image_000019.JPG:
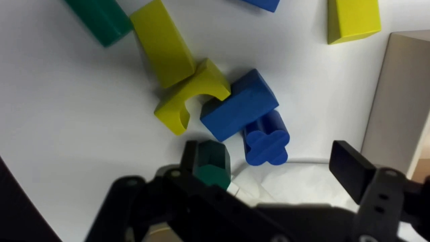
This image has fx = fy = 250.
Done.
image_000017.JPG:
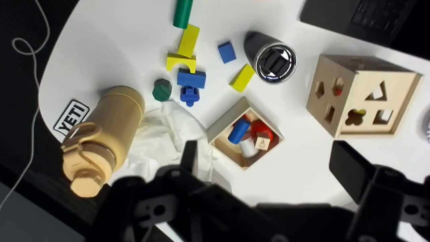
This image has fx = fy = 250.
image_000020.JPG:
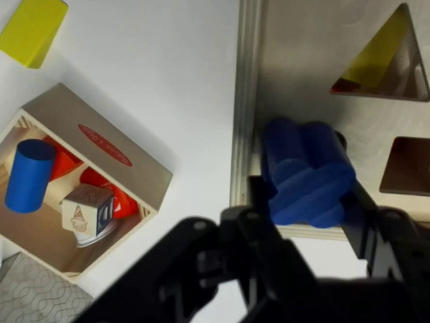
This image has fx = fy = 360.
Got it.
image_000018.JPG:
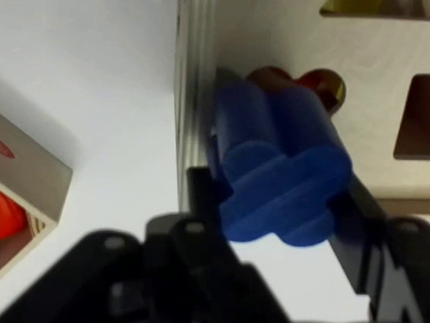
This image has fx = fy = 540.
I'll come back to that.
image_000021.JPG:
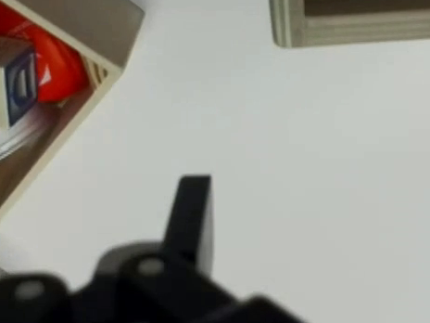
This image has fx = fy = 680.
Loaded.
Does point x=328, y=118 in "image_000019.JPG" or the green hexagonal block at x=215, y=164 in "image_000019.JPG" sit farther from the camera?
Of point x=328, y=118 in "image_000019.JPG" and the green hexagonal block at x=215, y=164 in "image_000019.JPG", the camera is farther from point x=328, y=118 in "image_000019.JPG".

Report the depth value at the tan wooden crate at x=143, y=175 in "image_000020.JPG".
The camera is separated from the tan wooden crate at x=143, y=175 in "image_000020.JPG" by 32.1 centimetres.

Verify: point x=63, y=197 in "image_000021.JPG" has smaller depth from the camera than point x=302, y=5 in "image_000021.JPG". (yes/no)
no

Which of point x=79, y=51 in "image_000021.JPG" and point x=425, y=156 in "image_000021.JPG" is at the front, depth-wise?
Of point x=425, y=156 in "image_000021.JPG" and point x=79, y=51 in "image_000021.JPG", the one nearer the lens is point x=79, y=51 in "image_000021.JPG".

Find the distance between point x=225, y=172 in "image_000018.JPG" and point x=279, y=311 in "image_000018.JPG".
Measured in 3D, the distance from point x=225, y=172 in "image_000018.JPG" to point x=279, y=311 in "image_000018.JPG" is 5.7 centimetres.

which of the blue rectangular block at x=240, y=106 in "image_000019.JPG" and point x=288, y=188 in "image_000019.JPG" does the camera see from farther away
Measured from the camera, the farther of the blue rectangular block at x=240, y=106 in "image_000019.JPG" and point x=288, y=188 in "image_000019.JPG" is point x=288, y=188 in "image_000019.JPG".

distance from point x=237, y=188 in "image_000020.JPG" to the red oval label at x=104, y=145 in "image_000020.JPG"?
The Euclidean distance from point x=237, y=188 in "image_000020.JPG" to the red oval label at x=104, y=145 in "image_000020.JPG" measures 16.2 centimetres.

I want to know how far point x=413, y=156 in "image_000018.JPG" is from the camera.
Point x=413, y=156 in "image_000018.JPG" appears at a camera distance of 21.8 centimetres.

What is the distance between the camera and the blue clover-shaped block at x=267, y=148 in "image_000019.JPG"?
The distance from the camera to the blue clover-shaped block at x=267, y=148 in "image_000019.JPG" comes out to 18.7 centimetres.

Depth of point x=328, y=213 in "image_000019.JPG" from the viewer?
Along the camera's viewing axis, point x=328, y=213 in "image_000019.JPG" is 9.2 centimetres out.

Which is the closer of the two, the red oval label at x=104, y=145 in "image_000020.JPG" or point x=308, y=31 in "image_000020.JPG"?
Checking the red oval label at x=104, y=145 in "image_000020.JPG" against point x=308, y=31 in "image_000020.JPG", the one with less depth is point x=308, y=31 in "image_000020.JPG".

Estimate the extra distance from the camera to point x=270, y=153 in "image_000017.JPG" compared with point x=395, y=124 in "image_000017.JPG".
The difference in camera distance, point x=270, y=153 in "image_000017.JPG" minus point x=395, y=124 in "image_000017.JPG", is 18.4 centimetres.

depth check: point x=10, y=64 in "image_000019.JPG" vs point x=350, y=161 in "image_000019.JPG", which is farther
For point x=10, y=64 in "image_000019.JPG" versus point x=350, y=161 in "image_000019.JPG", the deeper object is point x=10, y=64 in "image_000019.JPG".

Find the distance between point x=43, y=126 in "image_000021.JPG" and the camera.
Along the camera's viewing axis, point x=43, y=126 in "image_000021.JPG" is 34.4 centimetres out.

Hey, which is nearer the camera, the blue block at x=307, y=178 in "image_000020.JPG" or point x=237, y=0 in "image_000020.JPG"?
For the blue block at x=307, y=178 in "image_000020.JPG" versus point x=237, y=0 in "image_000020.JPG", closer to the camera is the blue block at x=307, y=178 in "image_000020.JPG".

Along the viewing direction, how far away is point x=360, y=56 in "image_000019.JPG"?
Point x=360, y=56 in "image_000019.JPG" has a depth from the camera of 21.0 centimetres.

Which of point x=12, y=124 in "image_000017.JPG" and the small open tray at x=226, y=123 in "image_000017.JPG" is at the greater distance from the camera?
Seen from the camera, of point x=12, y=124 in "image_000017.JPG" and the small open tray at x=226, y=123 in "image_000017.JPG" the further one is point x=12, y=124 in "image_000017.JPG".

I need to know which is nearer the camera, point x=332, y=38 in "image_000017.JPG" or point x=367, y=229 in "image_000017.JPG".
Of point x=367, y=229 in "image_000017.JPG" and point x=332, y=38 in "image_000017.JPG", the one nearer the lens is point x=367, y=229 in "image_000017.JPG".

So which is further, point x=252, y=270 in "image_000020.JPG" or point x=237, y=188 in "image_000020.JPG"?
Seen from the camera, of point x=252, y=270 in "image_000020.JPG" and point x=237, y=188 in "image_000020.JPG" the further one is point x=237, y=188 in "image_000020.JPG".

